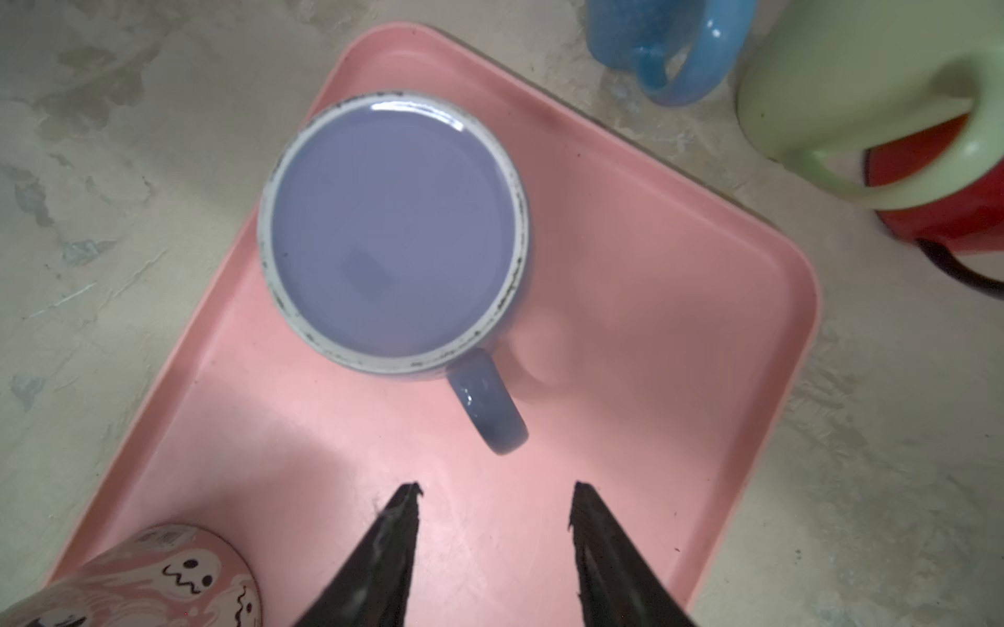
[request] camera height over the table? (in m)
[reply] ~0.185 m
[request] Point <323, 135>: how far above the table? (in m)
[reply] ~0.089 m
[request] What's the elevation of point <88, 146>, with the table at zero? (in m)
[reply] ~0.000 m
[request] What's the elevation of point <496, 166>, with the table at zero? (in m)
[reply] ~0.089 m
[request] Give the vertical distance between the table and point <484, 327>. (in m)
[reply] ~0.090 m
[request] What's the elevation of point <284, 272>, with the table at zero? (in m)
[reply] ~0.089 m
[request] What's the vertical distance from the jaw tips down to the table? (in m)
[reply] ~0.088 m
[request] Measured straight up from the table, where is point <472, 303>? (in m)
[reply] ~0.088 m
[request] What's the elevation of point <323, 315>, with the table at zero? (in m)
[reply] ~0.088 m
